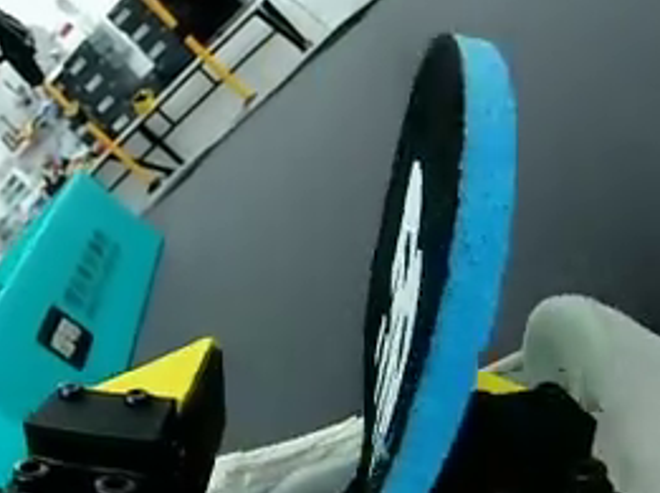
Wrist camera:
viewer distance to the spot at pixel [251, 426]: 34.1 centimeters
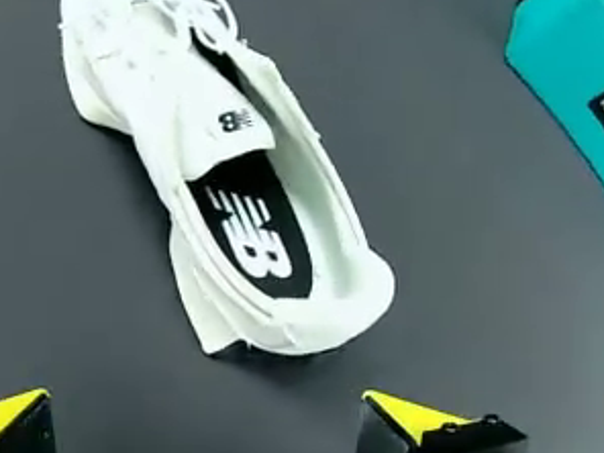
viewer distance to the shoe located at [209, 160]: 18.5 centimeters
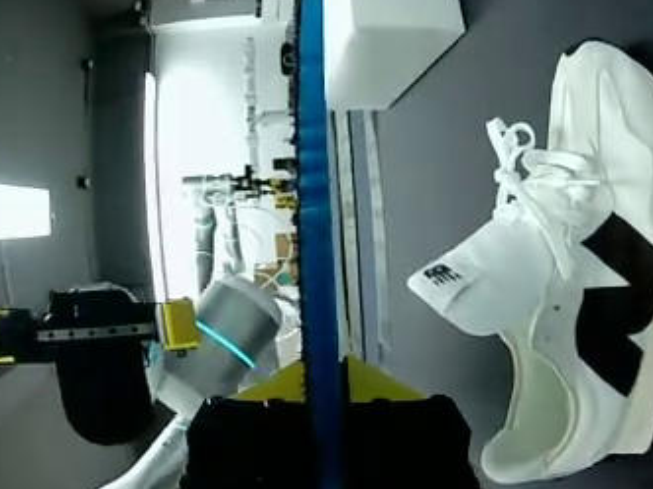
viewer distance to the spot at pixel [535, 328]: 19.4 centimeters
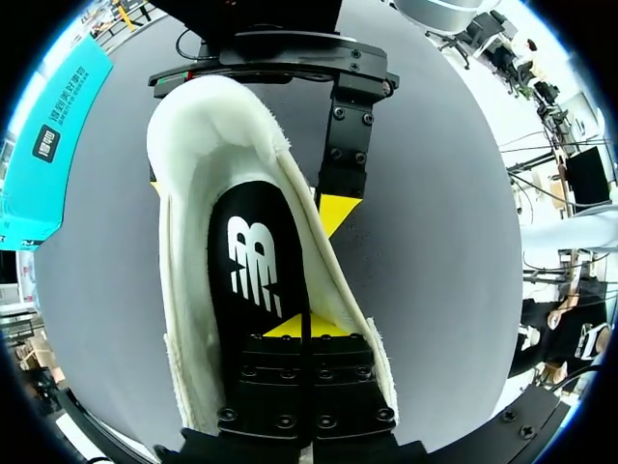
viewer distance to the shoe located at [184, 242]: 8.2 centimeters
